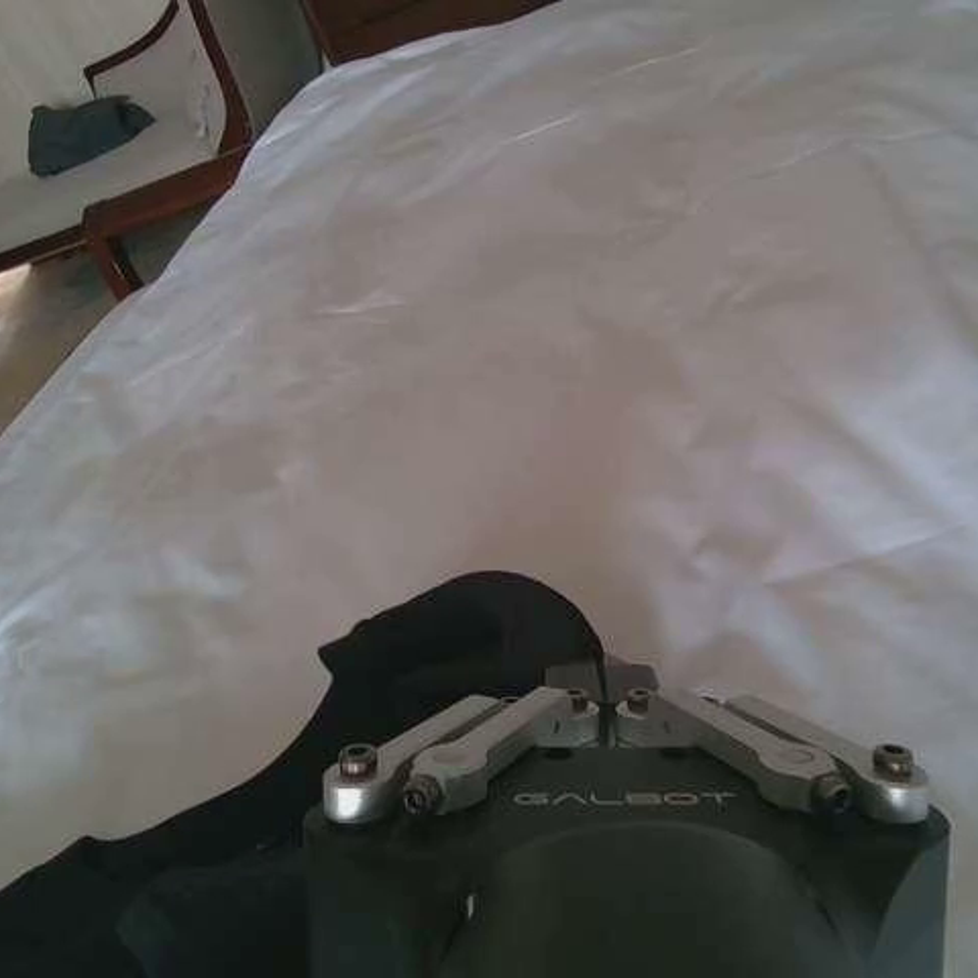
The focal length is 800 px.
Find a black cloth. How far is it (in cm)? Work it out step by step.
Position in the image: (66, 137)
Edge pixels: (30, 143), (149, 126)
Size in the image = √((149 − 30)² + (143 − 126)²) = 120 px
Real size ≈ 42.8 cm
Depth = focal length × real size / size in the image = 800 × 42.8 / 120 = 285.3 cm
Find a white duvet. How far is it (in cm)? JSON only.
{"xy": [767, 324], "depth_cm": 45.0}
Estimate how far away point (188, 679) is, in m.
0.420
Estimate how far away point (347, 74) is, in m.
1.233
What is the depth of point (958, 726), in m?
0.275
